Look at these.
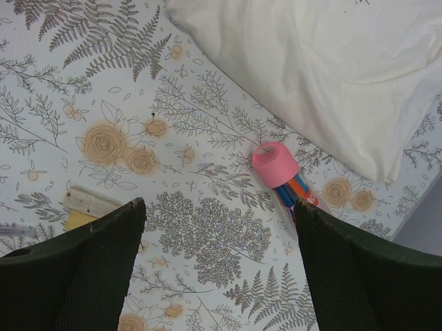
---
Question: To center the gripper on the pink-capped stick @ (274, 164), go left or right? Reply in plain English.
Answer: In this image, the pink-capped stick @ (274, 164) sits on the gripper's right.

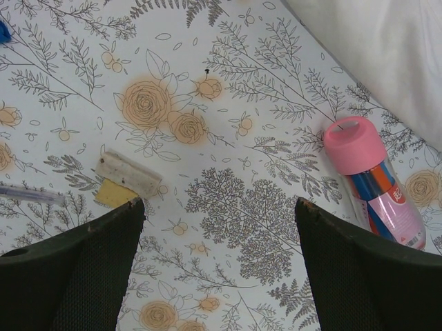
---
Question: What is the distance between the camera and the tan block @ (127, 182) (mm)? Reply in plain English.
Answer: By my estimate, the tan block @ (127, 182) is 237 mm from the camera.

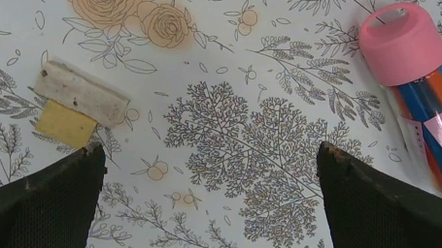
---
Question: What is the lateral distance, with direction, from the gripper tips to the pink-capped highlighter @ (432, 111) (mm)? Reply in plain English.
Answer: To be in line with the pink-capped highlighter @ (432, 111), the fingertips should slide 131 mm to the right.

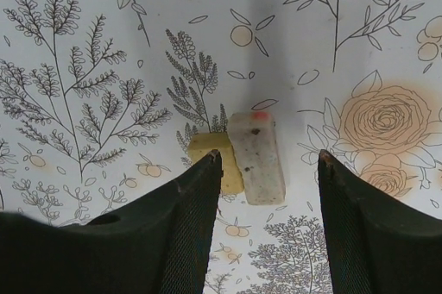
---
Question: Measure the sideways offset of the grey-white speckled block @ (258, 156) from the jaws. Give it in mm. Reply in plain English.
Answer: The side offset from the fingertips to the grey-white speckled block @ (258, 156) works out to 5 mm to the left.

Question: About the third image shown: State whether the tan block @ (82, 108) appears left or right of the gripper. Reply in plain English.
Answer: Horizontally, the tan block @ (82, 108) is offset from the gripper to the left.

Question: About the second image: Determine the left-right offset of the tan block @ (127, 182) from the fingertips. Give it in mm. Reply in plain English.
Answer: For the fingers to line up with the tan block @ (127, 182), the hand should shift 81 mm to the left.

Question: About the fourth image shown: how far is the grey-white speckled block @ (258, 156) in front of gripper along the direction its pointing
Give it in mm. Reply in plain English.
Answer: Ignoring sideways offset, the grey-white speckled block @ (258, 156) is ahead of the fingertips along the approach axis by 7 mm.

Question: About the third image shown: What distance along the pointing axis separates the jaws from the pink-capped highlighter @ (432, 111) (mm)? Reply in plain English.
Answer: The fingertips would come level with the pink-capped highlighter @ (432, 111) after a forward move of 59 mm.

